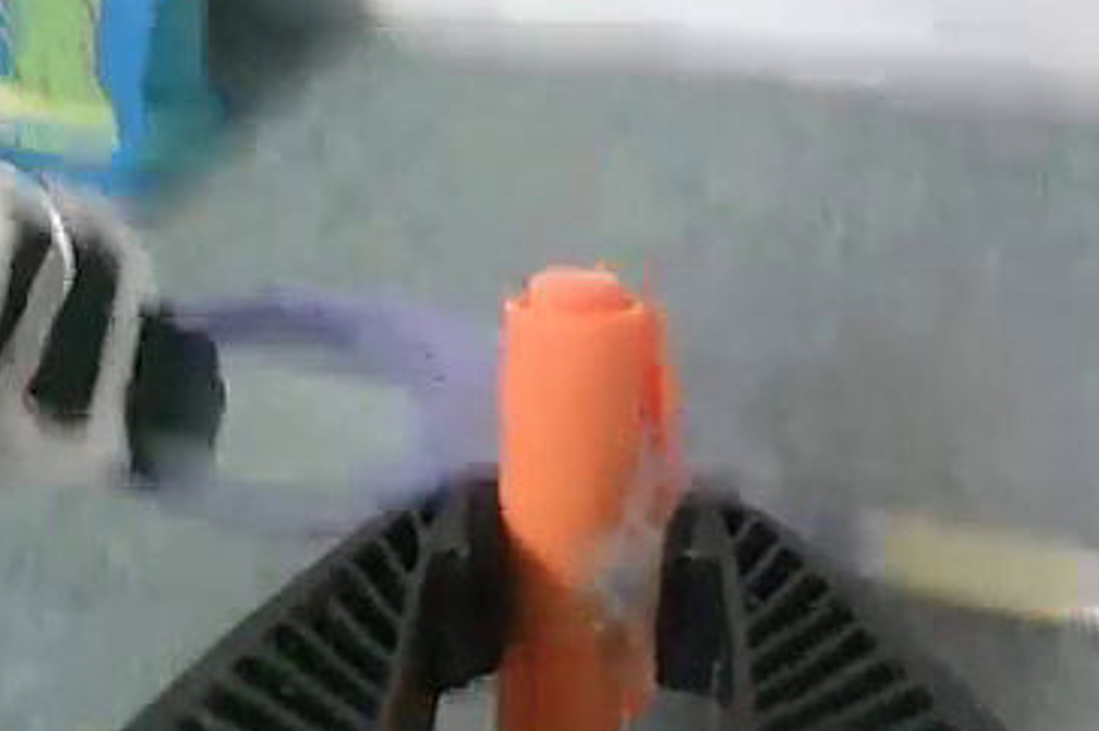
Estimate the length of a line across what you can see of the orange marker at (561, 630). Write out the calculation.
True size ≈ 1.4 cm
Endpoints: (512, 630), (654, 632)
Apparent size = sqrt((654 - 512)^2 + (632 - 630)^2) = 142 px
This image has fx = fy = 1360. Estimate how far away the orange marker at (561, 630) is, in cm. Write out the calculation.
Distance from the camera = focal length * true size / apparent size = 1360 * 1.4 / 142 = 13.4 cm
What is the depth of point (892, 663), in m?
0.102
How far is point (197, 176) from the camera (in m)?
0.693
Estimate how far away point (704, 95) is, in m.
0.645
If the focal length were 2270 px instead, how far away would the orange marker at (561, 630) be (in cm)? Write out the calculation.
Distance from the camera = focal length * true size / apparent size = 2270 * 1.4 / 142 = 22.4 cm
